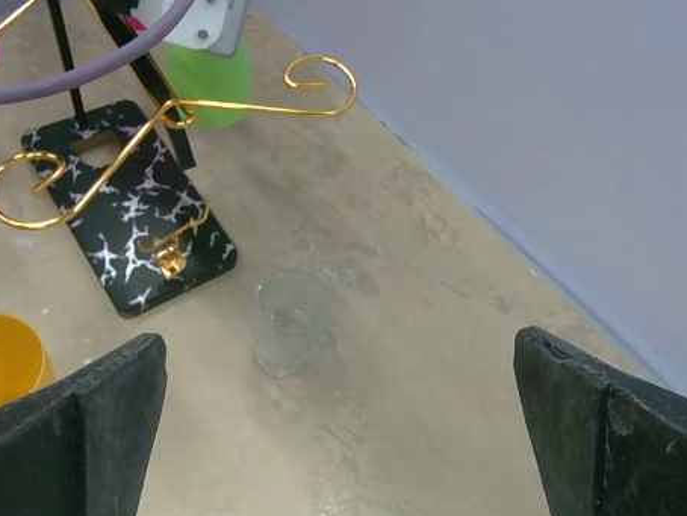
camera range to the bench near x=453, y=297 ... 0.691 meters.
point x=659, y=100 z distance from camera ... 0.548 meters.
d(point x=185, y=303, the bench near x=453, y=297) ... 0.301 meters.
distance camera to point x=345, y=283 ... 0.673 meters.
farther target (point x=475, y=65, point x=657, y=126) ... Point x=475, y=65.
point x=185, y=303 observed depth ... 0.624 meters.
